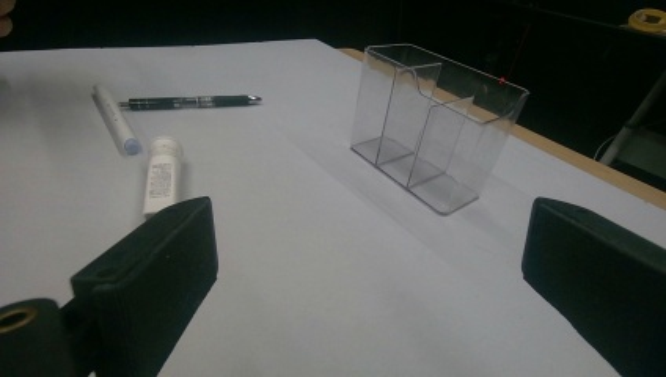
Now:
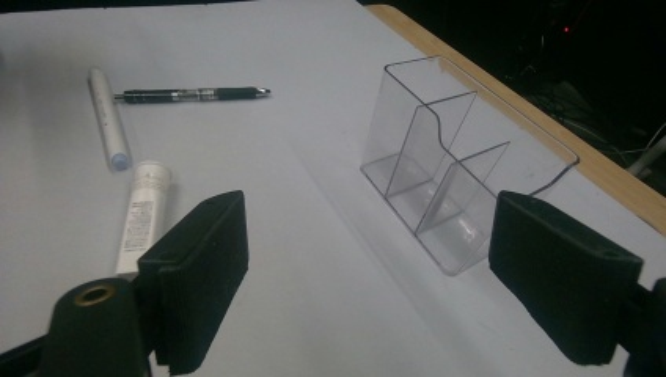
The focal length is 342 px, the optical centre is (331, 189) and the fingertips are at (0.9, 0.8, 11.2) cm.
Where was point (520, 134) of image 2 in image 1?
[482, 88]
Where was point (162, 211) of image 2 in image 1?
[179, 174]
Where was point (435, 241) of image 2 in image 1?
[427, 193]
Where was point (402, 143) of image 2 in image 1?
[385, 117]
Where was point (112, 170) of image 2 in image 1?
[124, 155]
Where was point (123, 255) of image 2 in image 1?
[149, 201]
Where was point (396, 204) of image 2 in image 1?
[386, 170]
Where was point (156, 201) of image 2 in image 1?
[174, 164]
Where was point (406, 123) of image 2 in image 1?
[387, 93]
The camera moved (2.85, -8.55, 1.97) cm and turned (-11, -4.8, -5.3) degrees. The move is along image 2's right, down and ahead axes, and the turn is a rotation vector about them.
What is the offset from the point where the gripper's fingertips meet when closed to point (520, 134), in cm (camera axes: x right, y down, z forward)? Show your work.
Same point in image 1: (482, 88)
Lens distortion: small
Corrected for the turn = (482, 88) rotated by (11, 4.8, 5.3) degrees = (545, 23)
Disparity in y = 23 - 134 = -111 px
Pixels from centre = 23 - 189 = -166 px
Depth = (focal length * move down - pixels from centre * move ahead) / disparity = (342 * (-8.55) - (-166) * 1.97) / (-111) = (-2924.1 - (-327.02)) / (-111) = -2597.08 / (-111) = 23.4 cm
Right of the camera = (x - centre x) * depth / focal length = (520 - 331) * 23.4 / 342 = 12.9 cm
Down from the camera = (y - centre y) * depth / focal length = (134 - 189) * 23.4 / 342 = -3.8 cm
Offset = (right, down, depth) - fingertips = (12.9, -3.8, 23.4) - (0.9, 0.8, 11.2) = (12.0, -4.6, 12.2) cm
Would closing now pinch that exact spot? no
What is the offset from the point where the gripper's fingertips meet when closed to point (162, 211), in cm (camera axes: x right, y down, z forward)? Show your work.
Same point in image 1: (179, 174)
Lens distortion: small
Corrected for the turn = (179, 174) rotated by (11, 4.8, 5.3) degrees = (213, 96)
Disparity in y = 96 - 211 = -115 px
Pixels from centre = 96 - 189 = -93 px
Depth = (focal length * move down - pixels from centre * move ahead) / disparity = (342 * (-8.55) - (-93) * 1.97) / (-115) = (-2924.1 - (-183.21)) / (-115) = -2740.89 / (-115) = 23.8 cm
Right of the camera = (x - centre x) * depth / focal length = (162 - 331) * 23.8 / 342 = -11.8 cm
Down from the camera = (y - centre y) * depth / focal length = (211 - 189) * 23.8 / 342 = 1.5 cm
Offset = (right, down, depth) - fingertips = (-11.8, 1.5, 23.8) - (0.9, 0.8, 11.2) = (-12.7, 0.7, 12.6) cm
Would closing now pinch that exact spot? no
